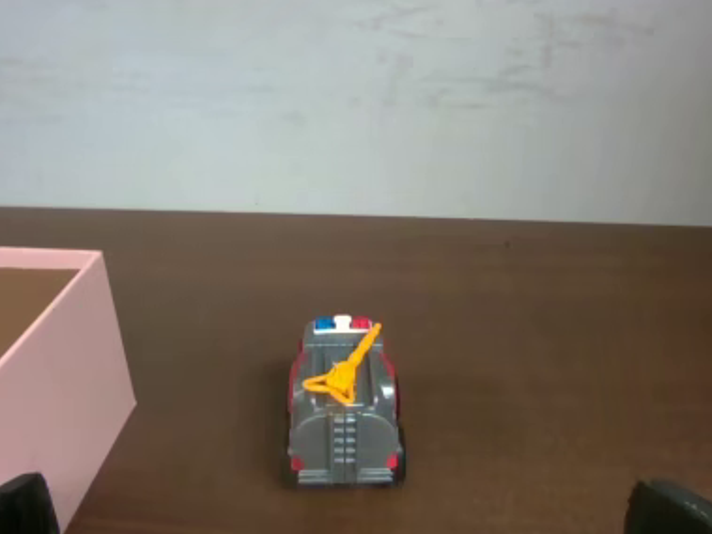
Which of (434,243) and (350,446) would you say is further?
(434,243)

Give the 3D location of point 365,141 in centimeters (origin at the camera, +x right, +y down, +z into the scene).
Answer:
(0.9, -12.0, 59.2)

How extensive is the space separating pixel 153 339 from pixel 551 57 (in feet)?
1.356

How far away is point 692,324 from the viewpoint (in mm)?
457

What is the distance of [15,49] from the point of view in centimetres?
56.4

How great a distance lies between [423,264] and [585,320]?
14.3 cm

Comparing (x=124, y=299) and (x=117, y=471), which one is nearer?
(x=117, y=471)

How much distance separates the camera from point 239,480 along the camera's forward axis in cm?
31.4

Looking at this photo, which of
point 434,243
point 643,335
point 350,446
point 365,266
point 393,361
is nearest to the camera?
point 350,446

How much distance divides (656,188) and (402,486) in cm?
43.9

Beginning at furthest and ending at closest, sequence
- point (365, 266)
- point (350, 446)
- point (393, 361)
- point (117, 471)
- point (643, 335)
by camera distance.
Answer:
point (365, 266)
point (643, 335)
point (393, 361)
point (117, 471)
point (350, 446)

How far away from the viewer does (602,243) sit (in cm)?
58.0

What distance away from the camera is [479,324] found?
1.481 feet

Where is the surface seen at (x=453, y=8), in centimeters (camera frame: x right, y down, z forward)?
(8.4, -22.3, 53.2)

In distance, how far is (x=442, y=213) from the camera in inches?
24.53

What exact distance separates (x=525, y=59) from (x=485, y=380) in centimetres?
31.0

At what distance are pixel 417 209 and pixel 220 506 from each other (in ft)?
1.286

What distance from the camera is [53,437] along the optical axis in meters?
0.281

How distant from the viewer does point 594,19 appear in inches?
20.91

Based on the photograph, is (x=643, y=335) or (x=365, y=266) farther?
(x=365, y=266)

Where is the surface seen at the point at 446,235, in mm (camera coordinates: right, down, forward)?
(86, -29, 587)

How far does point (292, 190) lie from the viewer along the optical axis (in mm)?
618

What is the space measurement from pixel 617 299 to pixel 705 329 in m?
0.065
